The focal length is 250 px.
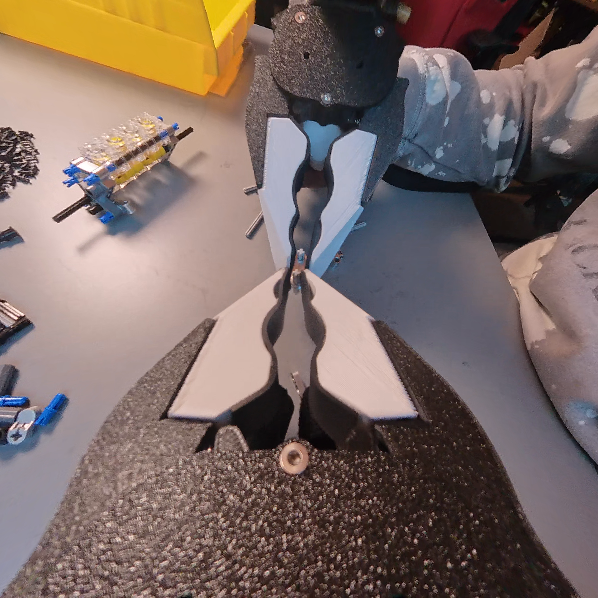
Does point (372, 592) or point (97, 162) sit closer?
point (372, 592)

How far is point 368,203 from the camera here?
28.6 centimetres

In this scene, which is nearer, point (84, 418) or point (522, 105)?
point (84, 418)

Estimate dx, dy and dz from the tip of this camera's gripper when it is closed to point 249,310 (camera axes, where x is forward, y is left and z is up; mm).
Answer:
(-51, 20, -19)

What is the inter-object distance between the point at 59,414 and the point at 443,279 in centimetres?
31.2

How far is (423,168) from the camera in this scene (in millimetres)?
301

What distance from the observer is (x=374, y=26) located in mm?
137

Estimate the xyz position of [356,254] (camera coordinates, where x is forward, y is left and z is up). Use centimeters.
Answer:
(24.3, -5.5, 4.3)

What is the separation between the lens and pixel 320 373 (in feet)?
0.25

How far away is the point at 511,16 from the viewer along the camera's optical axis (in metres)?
0.80

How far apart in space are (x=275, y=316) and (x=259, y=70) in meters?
0.15

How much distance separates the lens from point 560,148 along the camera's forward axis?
10.55 inches

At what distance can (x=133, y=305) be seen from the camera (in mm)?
172

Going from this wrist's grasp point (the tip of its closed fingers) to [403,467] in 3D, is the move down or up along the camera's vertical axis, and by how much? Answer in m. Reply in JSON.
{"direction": "down", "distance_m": 0.049}

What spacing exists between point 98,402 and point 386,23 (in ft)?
0.87

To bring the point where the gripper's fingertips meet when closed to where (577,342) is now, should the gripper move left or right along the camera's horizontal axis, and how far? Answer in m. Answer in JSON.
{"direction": "right", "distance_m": 0.215}

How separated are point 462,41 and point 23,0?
3.420 feet

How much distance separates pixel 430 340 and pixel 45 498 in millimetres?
260

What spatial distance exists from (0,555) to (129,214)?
205mm

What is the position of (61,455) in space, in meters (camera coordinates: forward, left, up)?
(0.128, 0.122, -0.080)

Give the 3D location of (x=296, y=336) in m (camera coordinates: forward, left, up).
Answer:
(0.190, 0.002, -0.028)

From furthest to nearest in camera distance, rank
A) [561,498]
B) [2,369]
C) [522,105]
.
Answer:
[522,105], [561,498], [2,369]

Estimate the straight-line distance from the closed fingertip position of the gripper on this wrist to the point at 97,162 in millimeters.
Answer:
164

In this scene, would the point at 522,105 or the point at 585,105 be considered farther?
the point at 522,105

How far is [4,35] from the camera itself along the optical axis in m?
0.28

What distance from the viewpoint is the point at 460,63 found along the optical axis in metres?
0.24

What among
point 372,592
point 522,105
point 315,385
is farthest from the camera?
point 522,105
